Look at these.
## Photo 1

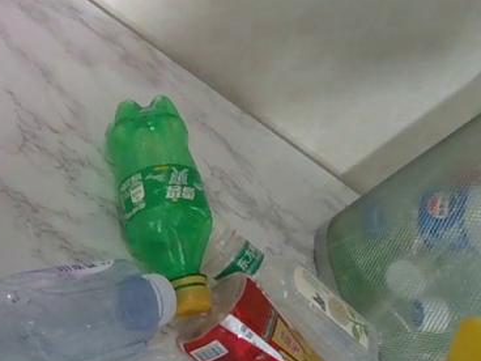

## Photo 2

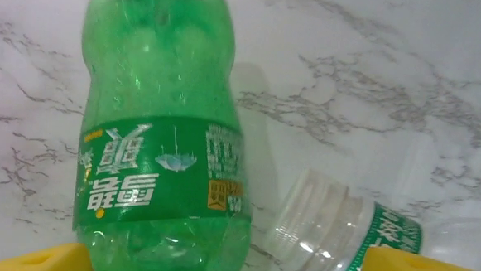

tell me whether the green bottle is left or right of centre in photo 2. left
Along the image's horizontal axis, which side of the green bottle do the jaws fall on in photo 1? right
